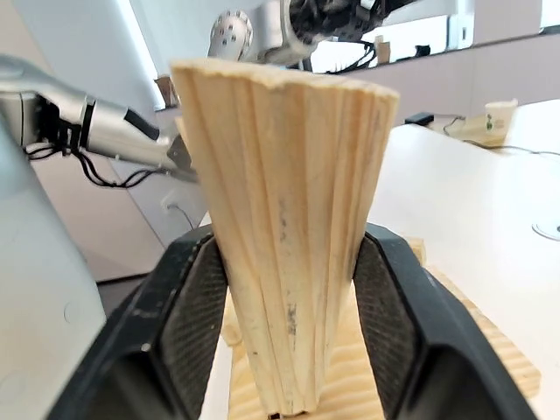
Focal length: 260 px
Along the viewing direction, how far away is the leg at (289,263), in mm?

75 millimeters

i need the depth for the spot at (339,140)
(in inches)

2.4 inches

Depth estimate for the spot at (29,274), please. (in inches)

8.0 inches

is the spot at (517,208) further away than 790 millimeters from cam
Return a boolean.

False

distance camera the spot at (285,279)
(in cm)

7.8 centimeters

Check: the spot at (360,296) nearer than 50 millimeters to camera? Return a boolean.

False

